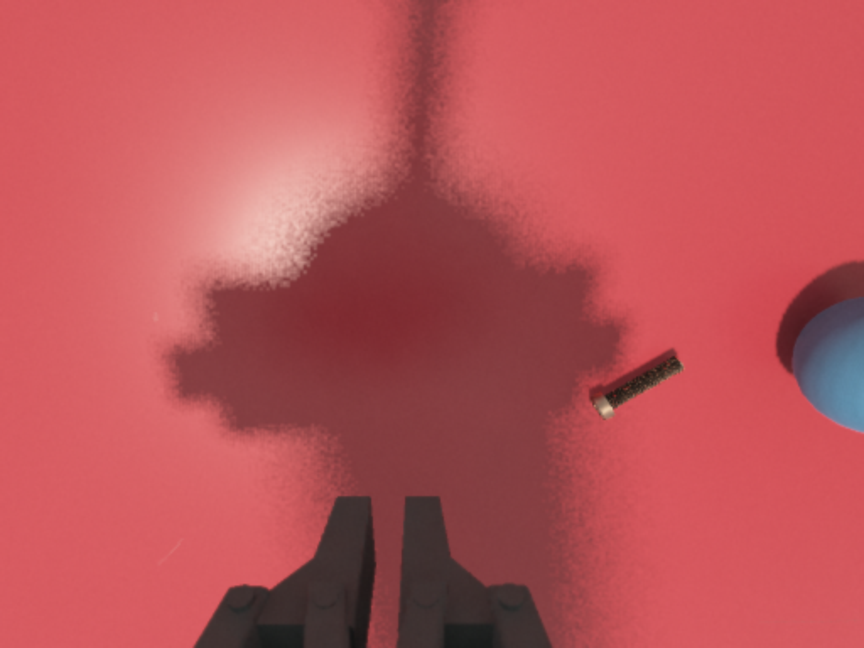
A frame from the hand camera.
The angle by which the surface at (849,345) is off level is 75 degrees.
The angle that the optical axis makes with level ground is 68 degrees.
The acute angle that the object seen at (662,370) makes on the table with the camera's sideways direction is 31 degrees.
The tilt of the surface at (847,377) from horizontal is 64 degrees.
